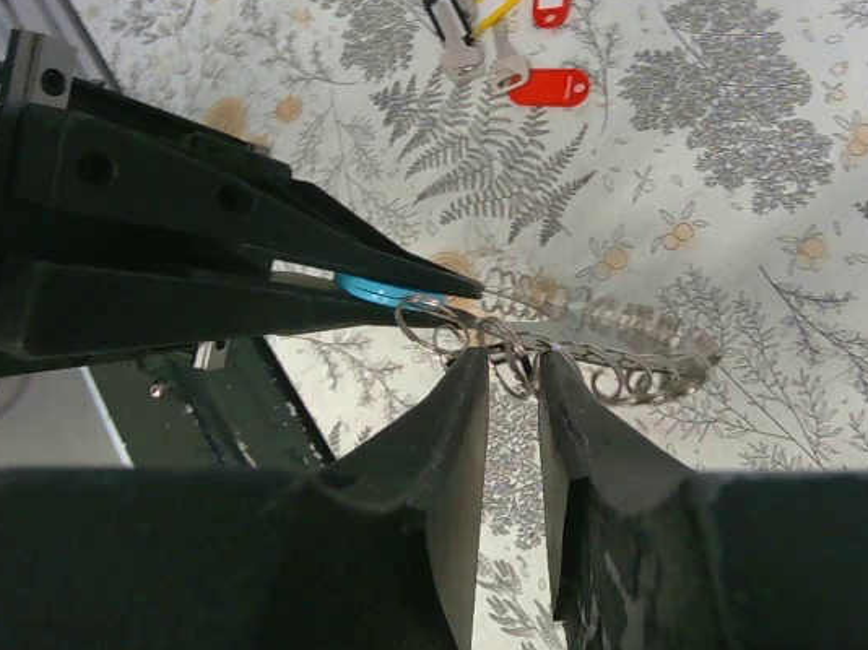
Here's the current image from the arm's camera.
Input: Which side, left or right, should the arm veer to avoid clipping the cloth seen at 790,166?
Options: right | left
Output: left
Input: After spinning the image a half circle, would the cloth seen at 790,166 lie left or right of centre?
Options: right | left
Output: left
